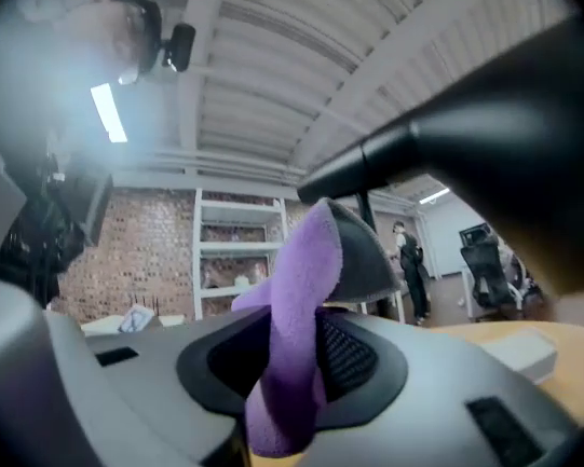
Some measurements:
(1) Give the 3D distance separating the spot at pixel <157, 132> and the spot at pixel <186, 205>. Report lengths in feet. Just the number.
Solution: 3.6
(2) does the spot at pixel <295, 170> sit further than 5 feet away from the lens
Solution: yep
(3) Tell which is farther away: the spot at pixel <249, 140> or the spot at pixel <385, 91>.
Solution: spot at pixel <249, 140>
